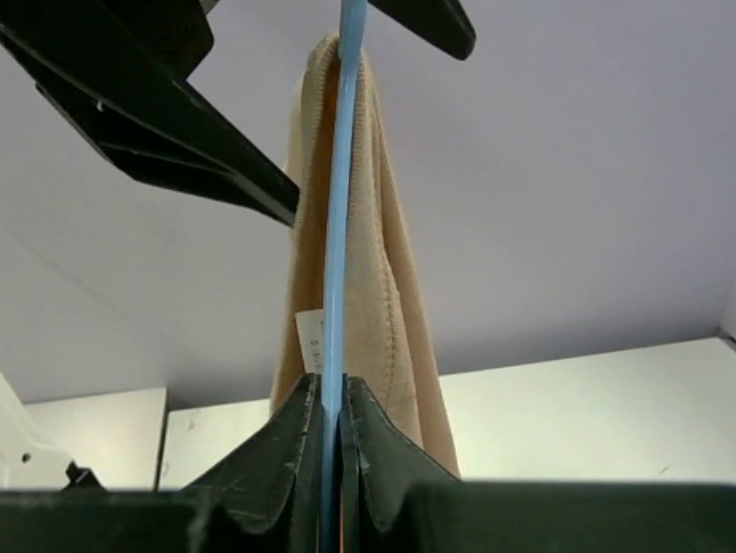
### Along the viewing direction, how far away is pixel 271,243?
69.1 centimetres.

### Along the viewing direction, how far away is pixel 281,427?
10.6 centimetres.

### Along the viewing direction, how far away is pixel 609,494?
3.4 centimetres.

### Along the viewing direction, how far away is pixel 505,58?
64.4 centimetres.

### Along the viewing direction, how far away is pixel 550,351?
83.6 centimetres.

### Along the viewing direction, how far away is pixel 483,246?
74.2 centimetres.

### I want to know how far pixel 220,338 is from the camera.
73.7 centimetres.

